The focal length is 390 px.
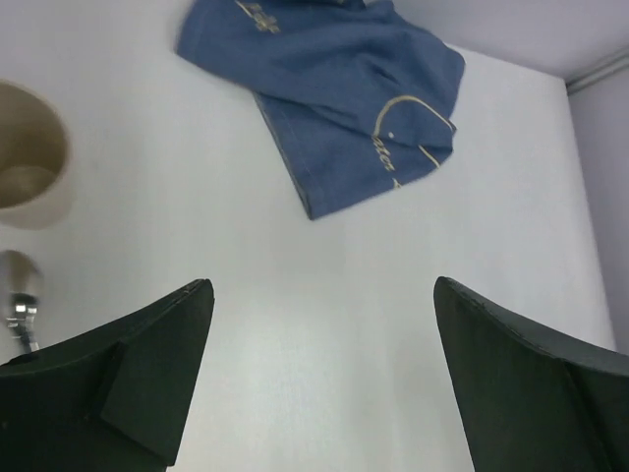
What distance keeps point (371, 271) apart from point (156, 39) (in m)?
0.36

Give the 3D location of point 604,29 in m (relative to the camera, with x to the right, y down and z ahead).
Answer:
(0.496, -0.359, 0.661)

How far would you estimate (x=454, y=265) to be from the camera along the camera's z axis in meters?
0.56

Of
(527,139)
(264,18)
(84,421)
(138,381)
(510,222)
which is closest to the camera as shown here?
(84,421)

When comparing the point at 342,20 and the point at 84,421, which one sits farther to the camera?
the point at 342,20

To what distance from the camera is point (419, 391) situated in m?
0.50

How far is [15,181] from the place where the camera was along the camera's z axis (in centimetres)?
32.7

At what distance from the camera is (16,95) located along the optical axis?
0.799 feet

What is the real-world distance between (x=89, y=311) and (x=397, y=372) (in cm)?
35.3

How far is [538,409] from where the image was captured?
77mm

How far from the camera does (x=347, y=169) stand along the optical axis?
0.49 metres

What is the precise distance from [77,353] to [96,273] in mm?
310

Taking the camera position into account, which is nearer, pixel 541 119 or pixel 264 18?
pixel 264 18

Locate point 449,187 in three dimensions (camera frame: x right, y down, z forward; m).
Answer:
(0.197, -0.075, 0.580)

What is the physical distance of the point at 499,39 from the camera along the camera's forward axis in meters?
0.66

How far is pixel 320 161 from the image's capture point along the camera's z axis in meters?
0.48

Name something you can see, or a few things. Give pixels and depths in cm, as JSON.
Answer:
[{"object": "placemat", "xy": [334, 93], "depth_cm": 49.4}, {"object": "cup", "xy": [29, 158], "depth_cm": 32.8}, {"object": "spoon", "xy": [20, 300], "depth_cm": 31.7}]

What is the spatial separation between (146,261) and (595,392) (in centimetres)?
37.1
